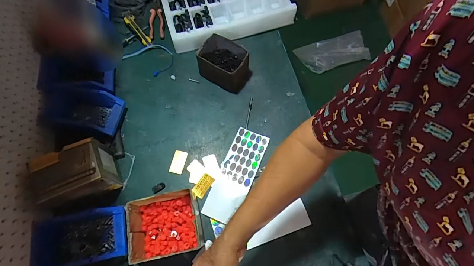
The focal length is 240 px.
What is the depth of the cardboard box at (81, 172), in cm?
60.7
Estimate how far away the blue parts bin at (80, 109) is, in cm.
69.2
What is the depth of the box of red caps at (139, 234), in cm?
58.2
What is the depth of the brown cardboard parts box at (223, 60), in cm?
76.1
